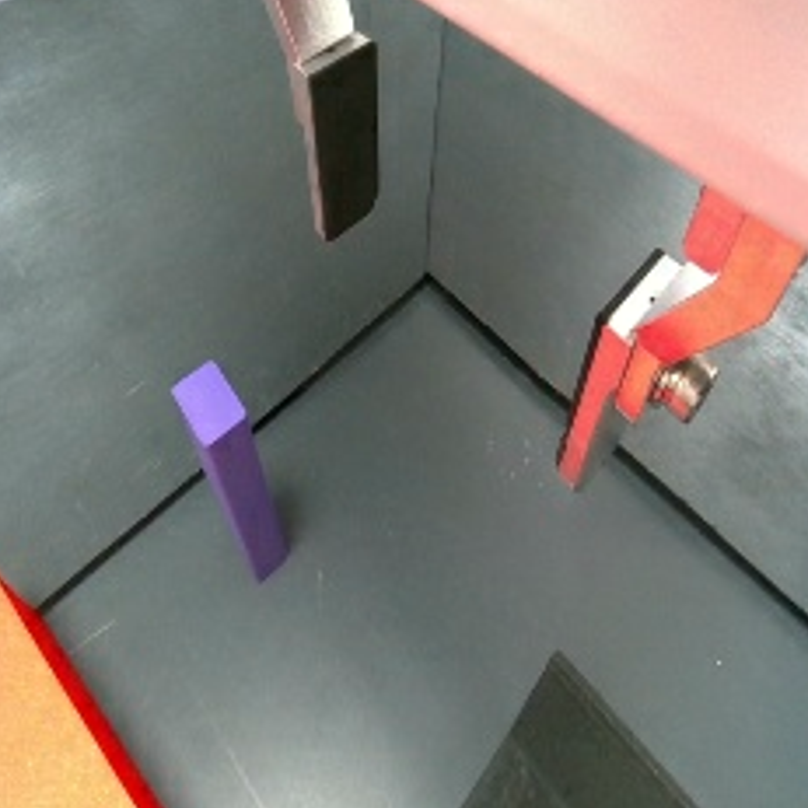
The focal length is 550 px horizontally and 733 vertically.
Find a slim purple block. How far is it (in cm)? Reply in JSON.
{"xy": [218, 421], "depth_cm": 23.3}
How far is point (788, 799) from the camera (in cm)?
25.8
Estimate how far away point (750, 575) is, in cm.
31.3
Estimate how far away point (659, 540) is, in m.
0.321
